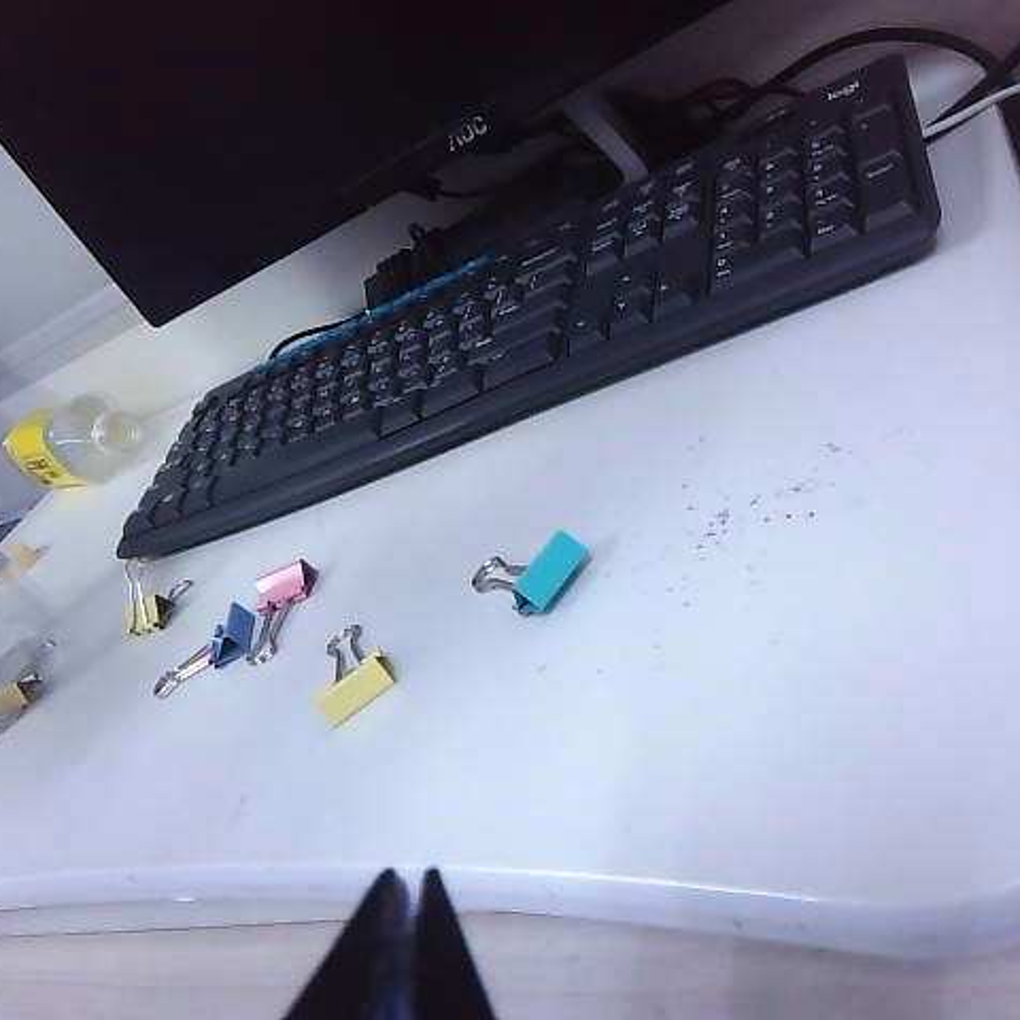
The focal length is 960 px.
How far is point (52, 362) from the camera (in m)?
0.826
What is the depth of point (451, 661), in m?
0.308
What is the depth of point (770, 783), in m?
0.209
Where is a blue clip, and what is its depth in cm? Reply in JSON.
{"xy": [232, 636], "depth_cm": 39.4}
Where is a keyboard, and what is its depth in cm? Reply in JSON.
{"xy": [761, 224], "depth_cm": 37.4}
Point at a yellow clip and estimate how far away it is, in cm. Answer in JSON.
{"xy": [355, 689], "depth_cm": 31.8}
